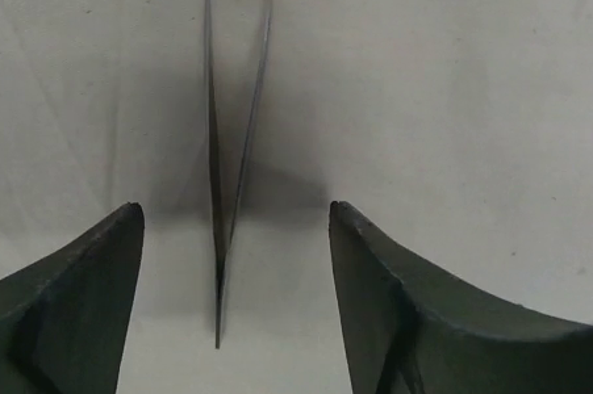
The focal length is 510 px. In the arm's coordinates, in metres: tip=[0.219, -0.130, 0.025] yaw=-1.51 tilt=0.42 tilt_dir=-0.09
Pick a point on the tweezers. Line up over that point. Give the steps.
Tweezers: pixel (222, 227)
Going straight down, the gripper lands at: (235, 183)
Offset right in the picture ≈ -0.004 m
Offset up in the picture ≈ -0.017 m
Picture right, in the arm's axes = (cos(yaw), sin(yaw)) = (cos(-1.51), sin(-1.51)) = (0.061, -0.998)
Picture up, in the arm's axes = (-sin(yaw), cos(yaw)) = (0.998, 0.061)
Move = offset right * picture right + offset up * picture up = -0.004 * (0.061, -0.998) + (-0.017) * (0.998, 0.061) = (-0.017, 0.003) m
Target = tip + move = (0.219, -0.130) + (-0.017, 0.003) = (0.202, -0.127) m
Length of the move = sqrt((-0.017)^2 + 0.003^2) = 0.017 m
Lined up before moving (within 0.02 m)? 0.017 < 0.02, so yes
